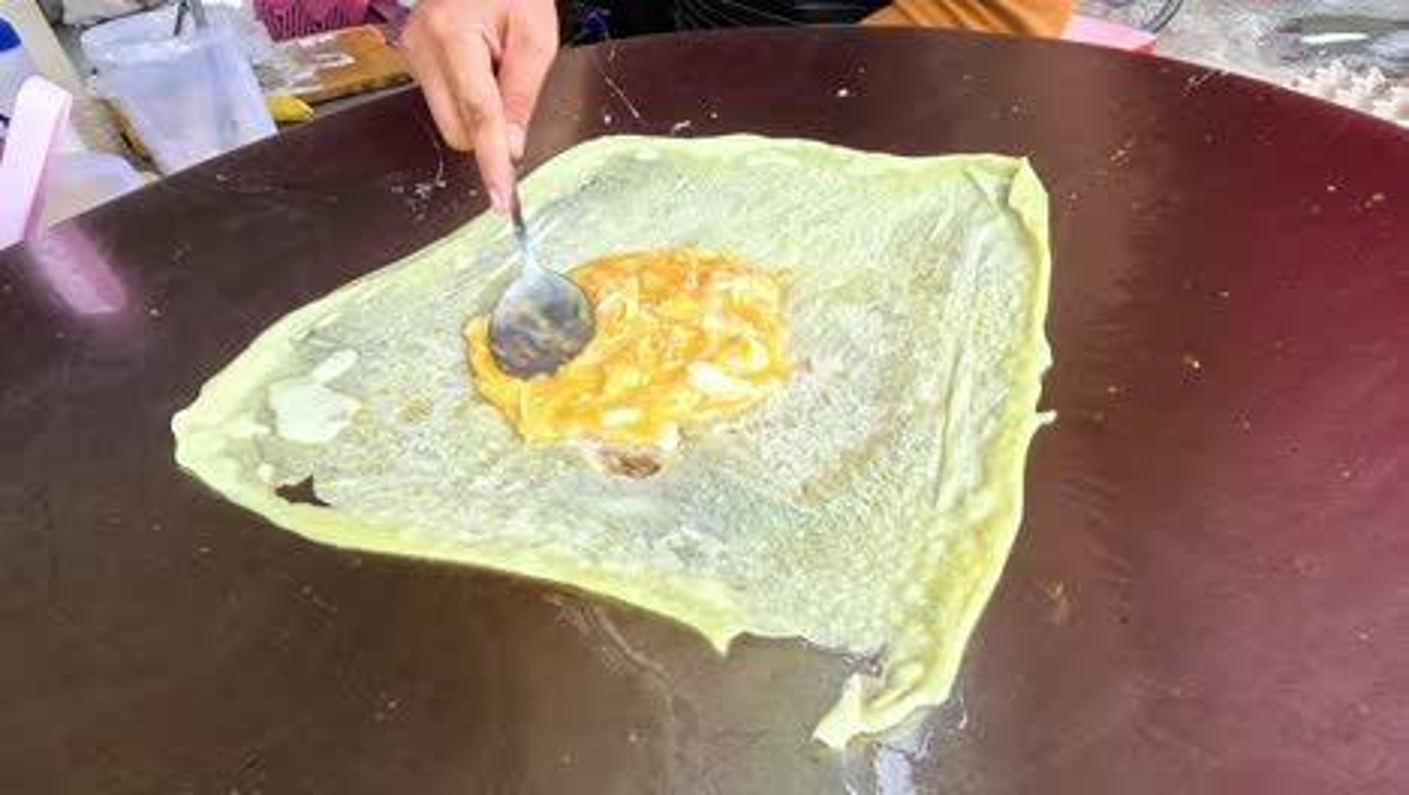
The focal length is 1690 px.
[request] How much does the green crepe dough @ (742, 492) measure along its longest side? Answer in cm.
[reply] 41.4
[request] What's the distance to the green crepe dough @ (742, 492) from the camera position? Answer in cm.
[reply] 77.4
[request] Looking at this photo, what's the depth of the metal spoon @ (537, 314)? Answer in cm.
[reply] 85.6
